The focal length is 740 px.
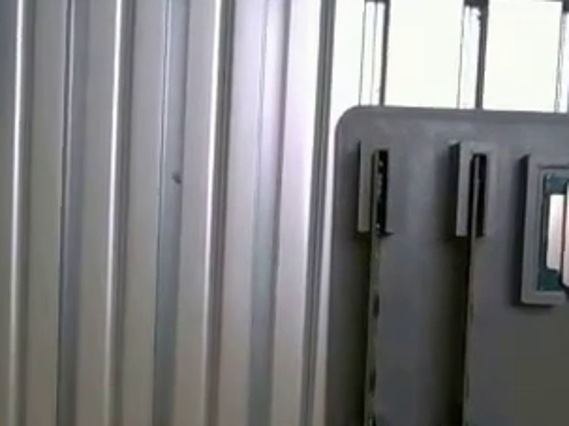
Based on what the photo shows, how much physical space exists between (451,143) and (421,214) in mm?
30

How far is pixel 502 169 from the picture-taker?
0.946ft

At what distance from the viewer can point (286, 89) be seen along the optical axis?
30.1 centimetres

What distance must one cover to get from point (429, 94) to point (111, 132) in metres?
0.128

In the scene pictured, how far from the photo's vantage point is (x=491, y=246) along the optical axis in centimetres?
28.8

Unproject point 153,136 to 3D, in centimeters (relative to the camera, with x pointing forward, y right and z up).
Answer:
(30.3, -5.2, 3.0)

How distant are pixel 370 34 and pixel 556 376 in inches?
6.14

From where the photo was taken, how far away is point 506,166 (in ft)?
0.946

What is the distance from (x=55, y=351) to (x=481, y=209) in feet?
0.587

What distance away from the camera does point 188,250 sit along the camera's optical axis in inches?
11.84

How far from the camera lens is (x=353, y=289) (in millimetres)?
295

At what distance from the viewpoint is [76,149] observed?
1.003ft

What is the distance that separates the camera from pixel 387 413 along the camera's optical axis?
290mm

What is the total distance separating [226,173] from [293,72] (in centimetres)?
4.8

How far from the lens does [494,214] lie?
0.288 meters

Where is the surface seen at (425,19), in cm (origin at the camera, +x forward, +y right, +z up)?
(29.8, 5.6, 7.7)

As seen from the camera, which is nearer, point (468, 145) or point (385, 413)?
point (468, 145)

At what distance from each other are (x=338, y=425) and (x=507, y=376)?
7.1 cm

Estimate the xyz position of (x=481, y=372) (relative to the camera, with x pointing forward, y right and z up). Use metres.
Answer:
(0.288, 0.079, -0.064)

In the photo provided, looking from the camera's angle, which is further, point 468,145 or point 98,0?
point 98,0
